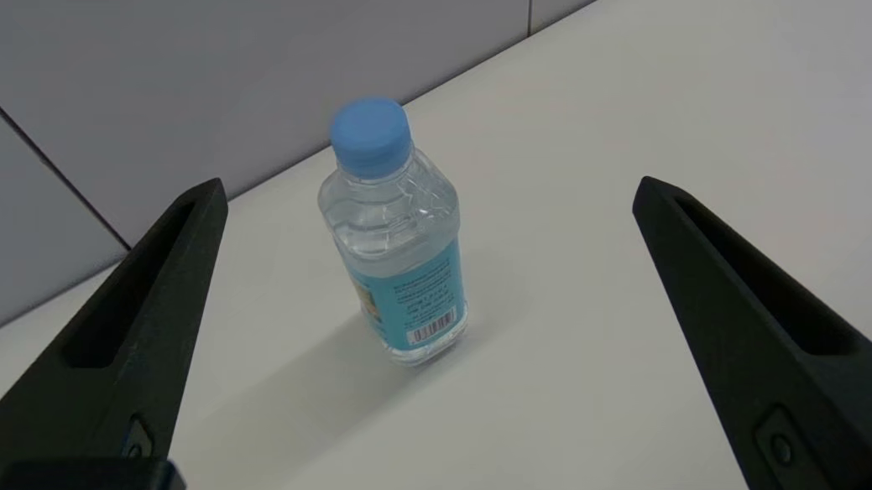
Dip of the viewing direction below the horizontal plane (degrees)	55
